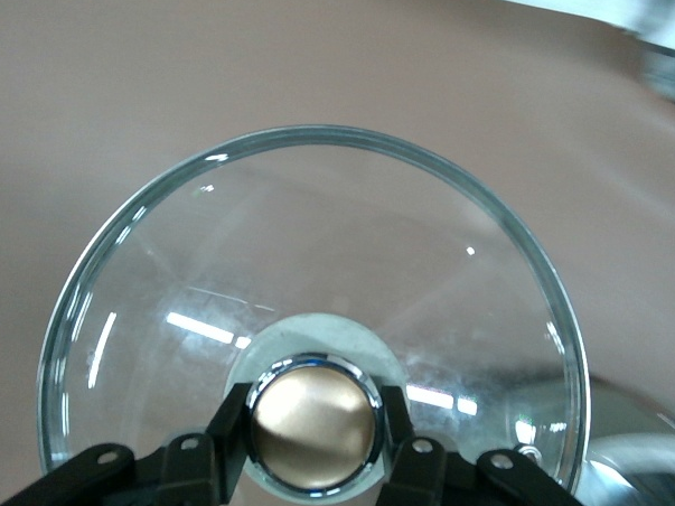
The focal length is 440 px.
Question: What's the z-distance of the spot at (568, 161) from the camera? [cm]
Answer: approximately 39.1 cm

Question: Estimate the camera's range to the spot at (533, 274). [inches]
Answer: approximately 8.1 in

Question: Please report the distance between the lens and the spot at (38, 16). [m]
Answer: approximately 0.424 m

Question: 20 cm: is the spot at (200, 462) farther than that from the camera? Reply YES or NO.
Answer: NO

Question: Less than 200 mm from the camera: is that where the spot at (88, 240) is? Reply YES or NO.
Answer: NO

